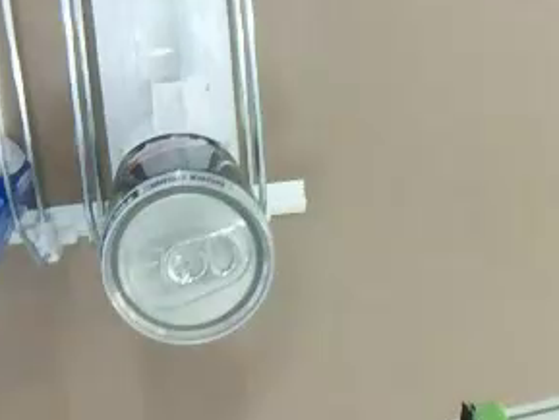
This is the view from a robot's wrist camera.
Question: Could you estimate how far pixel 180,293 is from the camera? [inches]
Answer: 8.6 in.

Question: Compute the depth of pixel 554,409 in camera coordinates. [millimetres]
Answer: 610 mm.

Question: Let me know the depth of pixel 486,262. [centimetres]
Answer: 40.1 cm.

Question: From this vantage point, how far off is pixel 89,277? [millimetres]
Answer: 364 mm.

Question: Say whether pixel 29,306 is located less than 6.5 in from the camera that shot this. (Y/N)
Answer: N.

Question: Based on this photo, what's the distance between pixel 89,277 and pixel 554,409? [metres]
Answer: 0.464 m.

